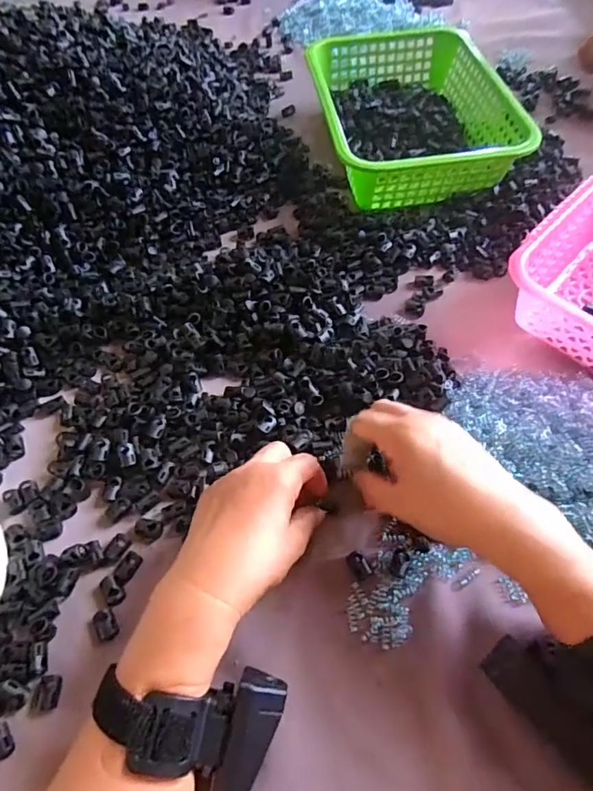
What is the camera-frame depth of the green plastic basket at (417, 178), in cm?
62.3
